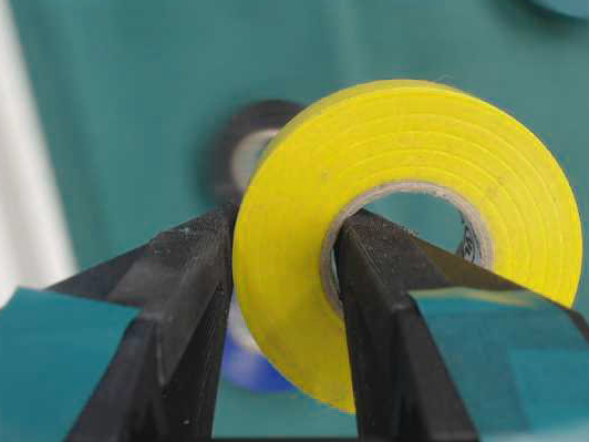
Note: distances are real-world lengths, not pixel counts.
<question>Tell me the distance between the spot at x=241, y=74 and the spot at x=111, y=183.</question>
<answer>0.089 metres</answer>
<question>From this vantage point, how far off is the spot at x=543, y=44?</question>
<answer>0.363 metres</answer>
<question>Work out how far the spot at x=64, y=83 is from the camera's viewpoint.</question>
<answer>0.361 metres</answer>
<question>What's the range from the camera to the spot at x=111, y=183?</question>
<answer>0.365 metres</answer>
<question>What is the distance between the camera and the spot at x=241, y=74?</question>
<answer>0.362 metres</answer>
<question>How far is the spot at x=168, y=183 located from the spot at x=302, y=9?</question>
<answer>0.114 metres</answer>
<question>The spot at x=302, y=9: less than 0.87 metres from camera? Reply YES or NO.</question>
<answer>YES</answer>
<question>In three-dimensional space, how far apart are the spot at x=475, y=133 and the spot at x=543, y=44?</question>
<answer>0.260 metres</answer>
